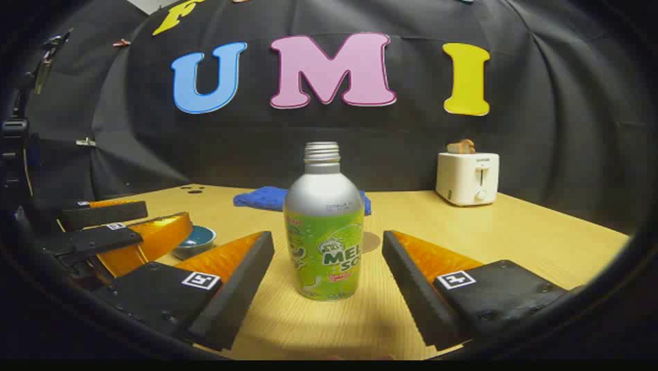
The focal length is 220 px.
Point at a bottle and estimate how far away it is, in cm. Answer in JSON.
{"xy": [325, 232], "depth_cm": 17.1}
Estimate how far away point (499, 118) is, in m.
0.606
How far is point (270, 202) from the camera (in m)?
0.541
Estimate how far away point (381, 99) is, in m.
0.645
